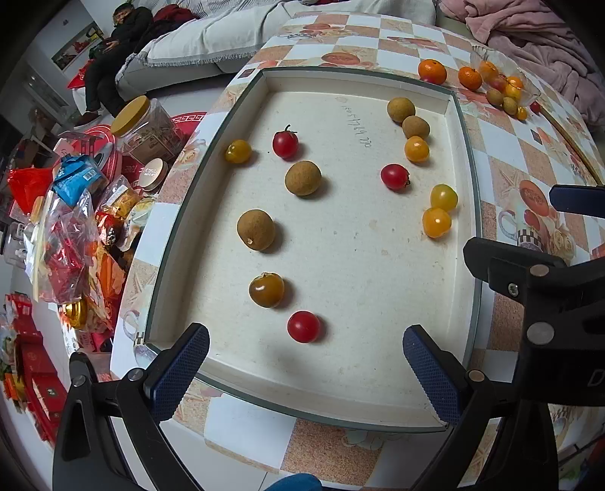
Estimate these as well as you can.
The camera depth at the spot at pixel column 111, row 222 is 32.5 centimeters.
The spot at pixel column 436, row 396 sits 6.7 centimeters from the camera.
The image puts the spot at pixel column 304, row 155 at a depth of 18.6 centimeters.
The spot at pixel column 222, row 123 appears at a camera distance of 17.3 centimeters.
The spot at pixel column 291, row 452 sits 12.6 centimeters from the camera.
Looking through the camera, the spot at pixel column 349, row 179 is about 17.5 centimeters away.
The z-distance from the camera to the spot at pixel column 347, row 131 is 18.9 centimeters.
